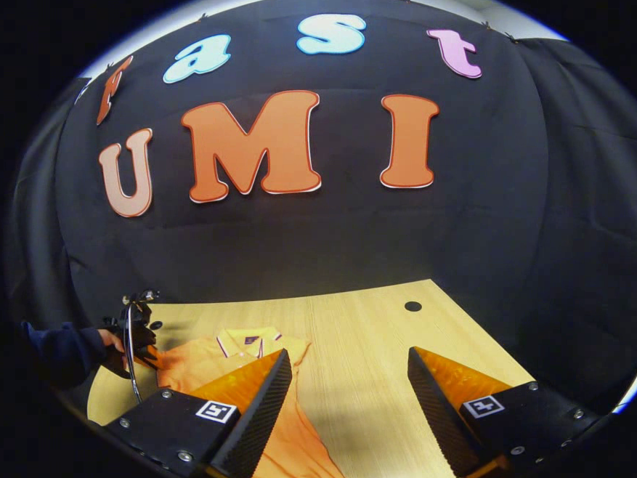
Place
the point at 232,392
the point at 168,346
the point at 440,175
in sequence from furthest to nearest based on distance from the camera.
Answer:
the point at 440,175
the point at 168,346
the point at 232,392

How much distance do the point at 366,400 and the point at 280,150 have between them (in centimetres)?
61.9

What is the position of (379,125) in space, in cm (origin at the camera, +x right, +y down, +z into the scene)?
(14.5, -32.9, 51.4)

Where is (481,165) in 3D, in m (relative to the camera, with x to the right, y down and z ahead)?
(0.496, -0.272, 0.564)

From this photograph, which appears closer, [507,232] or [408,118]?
[408,118]

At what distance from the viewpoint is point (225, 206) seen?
570 millimetres

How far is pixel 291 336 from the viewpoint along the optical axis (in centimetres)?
52.0

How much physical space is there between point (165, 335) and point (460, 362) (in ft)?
2.427

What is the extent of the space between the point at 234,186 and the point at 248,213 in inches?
3.51

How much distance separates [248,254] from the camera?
63.2 centimetres

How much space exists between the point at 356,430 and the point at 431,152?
0.729 m

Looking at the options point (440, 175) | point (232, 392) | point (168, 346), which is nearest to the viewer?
point (232, 392)

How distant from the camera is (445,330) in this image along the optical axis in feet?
1.496

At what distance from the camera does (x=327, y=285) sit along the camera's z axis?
699mm

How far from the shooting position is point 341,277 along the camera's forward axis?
0.692 metres

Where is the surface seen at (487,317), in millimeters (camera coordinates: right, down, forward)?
(664, 345, 703)

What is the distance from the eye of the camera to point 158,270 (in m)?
0.629

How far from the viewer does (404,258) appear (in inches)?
26.86

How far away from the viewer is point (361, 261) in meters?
0.673

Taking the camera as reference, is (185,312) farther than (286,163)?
Yes

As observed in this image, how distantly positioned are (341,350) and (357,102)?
65.9cm

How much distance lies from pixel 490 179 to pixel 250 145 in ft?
2.346

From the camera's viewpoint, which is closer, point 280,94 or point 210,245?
point 280,94
